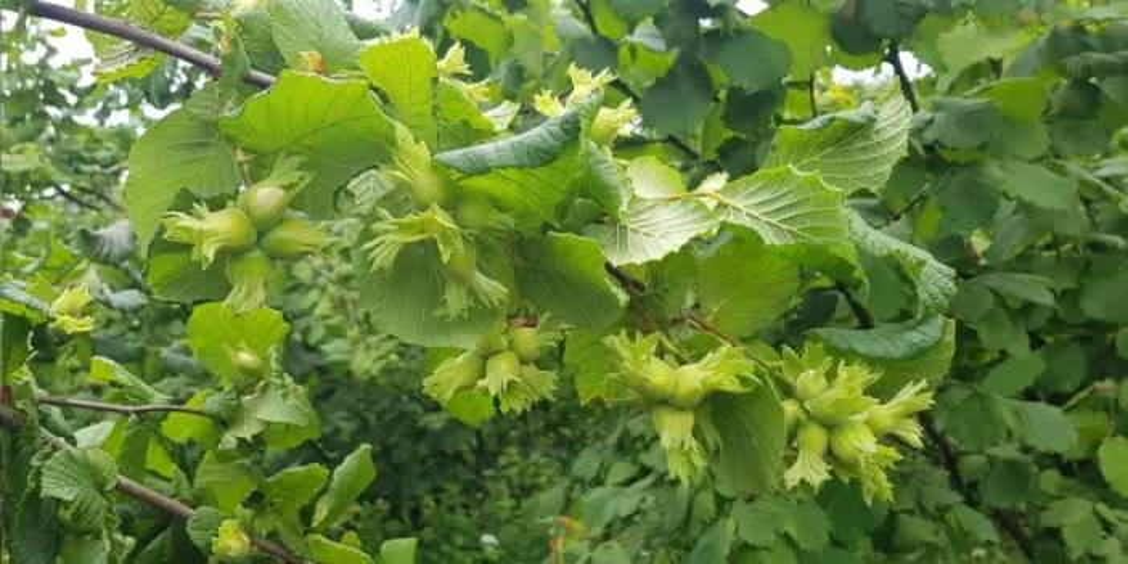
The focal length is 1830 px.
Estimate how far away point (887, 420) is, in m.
1.02
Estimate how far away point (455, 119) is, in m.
1.00
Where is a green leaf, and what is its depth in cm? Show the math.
Pixel: (315, 132)
Edges: (224, 118), (389, 151)
Span in the image = sqrt((389 - 224)^2 + (151 - 118)^2) = 168 px
Physical span ≈ 9.0 cm
Distance = focal length * physical span / span in the image = 1830 * 9.0 / 168 = 98.0 cm
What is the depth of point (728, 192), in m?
1.02
